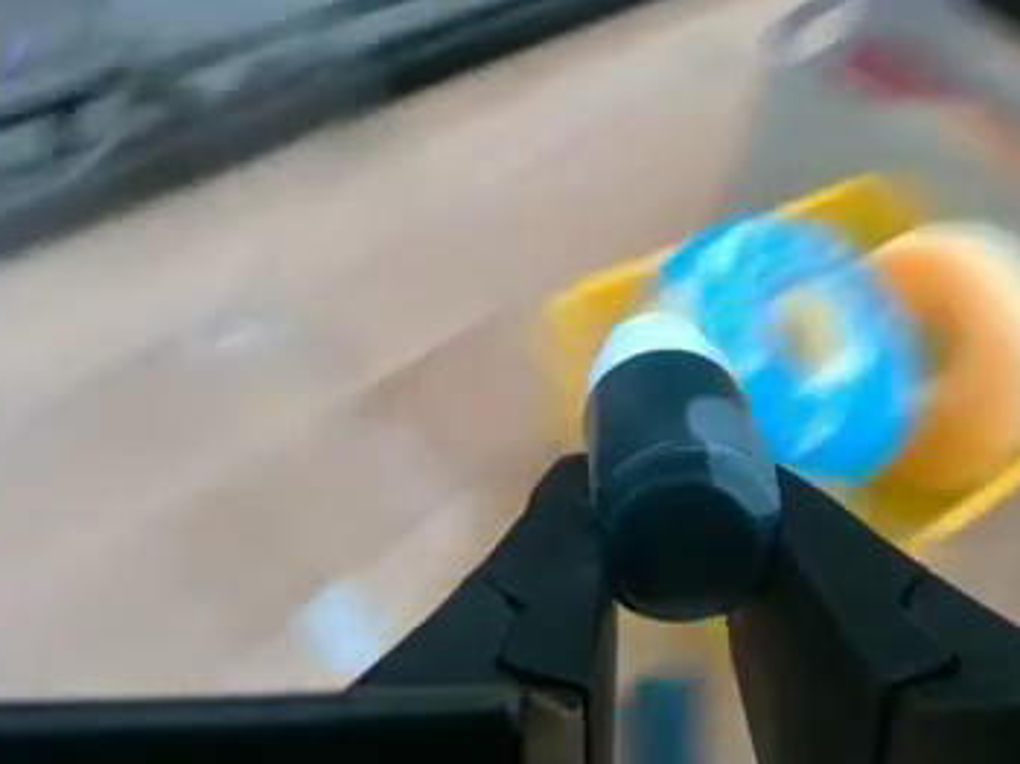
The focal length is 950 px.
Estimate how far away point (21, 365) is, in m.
0.28
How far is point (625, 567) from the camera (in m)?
0.08
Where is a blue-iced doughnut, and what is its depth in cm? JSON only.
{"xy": [805, 348], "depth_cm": 25.8}
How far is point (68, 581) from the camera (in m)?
0.24
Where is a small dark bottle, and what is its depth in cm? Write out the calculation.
Position in the image: (674, 488)
Endpoints: (589, 483), (766, 449)
Size in pixels = √((766 - 589)² + (483 - 449)²) = 180 px
True size ≈ 1.7 cm
Distance = focal length × true size / size in pixels = 950 × 1.7 / 180 = 9.0 cm
